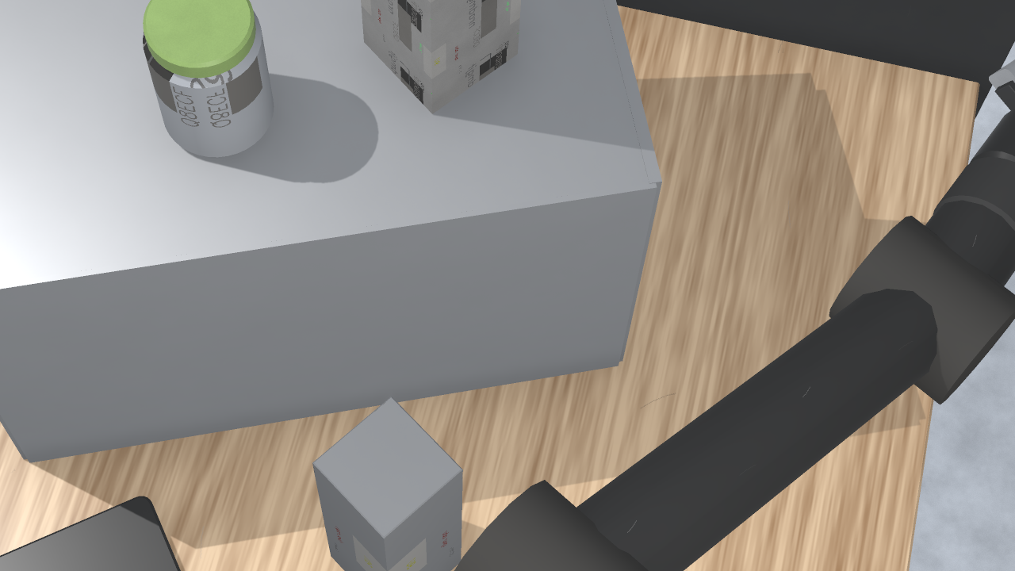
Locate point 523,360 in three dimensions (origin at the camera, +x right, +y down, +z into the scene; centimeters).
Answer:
(1.2, 5.6, 137.1)

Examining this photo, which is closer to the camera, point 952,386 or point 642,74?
point 952,386

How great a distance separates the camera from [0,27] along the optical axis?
119.2 centimetres

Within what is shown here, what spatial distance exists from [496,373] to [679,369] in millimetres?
146

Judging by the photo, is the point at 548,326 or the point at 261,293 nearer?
the point at 261,293

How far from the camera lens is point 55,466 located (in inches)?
53.90

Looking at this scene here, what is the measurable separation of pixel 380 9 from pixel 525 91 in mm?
113

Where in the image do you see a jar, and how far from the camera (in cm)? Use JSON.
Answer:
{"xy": [208, 73], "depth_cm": 106.5}

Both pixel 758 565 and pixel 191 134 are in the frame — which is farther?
pixel 758 565

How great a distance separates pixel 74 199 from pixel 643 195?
35.8 centimetres

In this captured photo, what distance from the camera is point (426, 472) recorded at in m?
1.161

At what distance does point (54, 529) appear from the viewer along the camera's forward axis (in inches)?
53.08

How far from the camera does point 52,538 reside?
133.3 cm

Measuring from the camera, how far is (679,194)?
4.870 feet

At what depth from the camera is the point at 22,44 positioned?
3.893ft

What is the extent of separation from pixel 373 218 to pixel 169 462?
1.111 feet

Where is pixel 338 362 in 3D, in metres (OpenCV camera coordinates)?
(-0.122, 0.056, 1.310)

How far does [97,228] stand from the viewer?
3.710ft
